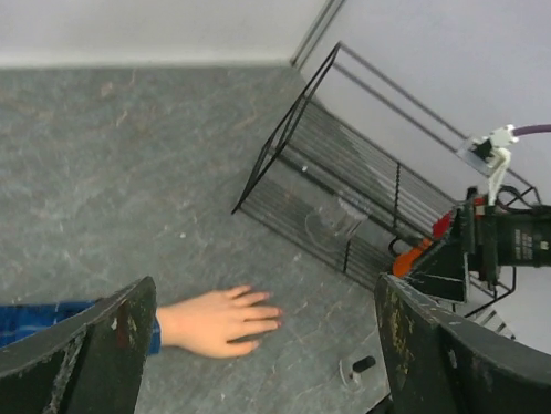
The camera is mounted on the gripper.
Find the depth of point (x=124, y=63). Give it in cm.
79.0 centimeters.

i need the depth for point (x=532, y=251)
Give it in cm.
Point (x=532, y=251) sits about 41.1 centimeters away.

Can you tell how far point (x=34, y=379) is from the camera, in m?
0.069 meters.

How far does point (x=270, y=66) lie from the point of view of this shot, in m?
It's about 1.017 meters away.

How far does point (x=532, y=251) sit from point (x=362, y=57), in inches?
Somewhere around 27.1 inches.

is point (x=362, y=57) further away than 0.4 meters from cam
Yes

